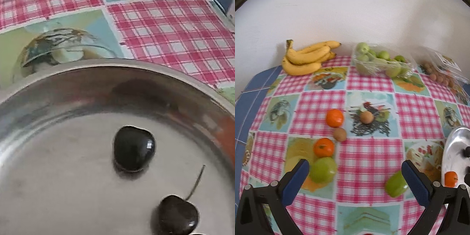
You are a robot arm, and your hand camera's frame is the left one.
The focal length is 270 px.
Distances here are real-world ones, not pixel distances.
point (67, 232) to point (66, 204) straight line: 1.9 cm
point (202, 132) to point (168, 16) straight line: 14.5 cm
point (143, 197) to point (182, 105) straight line: 7.2 cm
camera-to-point (202, 132) distance: 19.1 cm
more remote of point (67, 232) and point (182, 105): point (182, 105)
camera depth of point (66, 204): 16.9 cm
depth difference (point (168, 16) farther than point (143, 197)): 9.8 cm
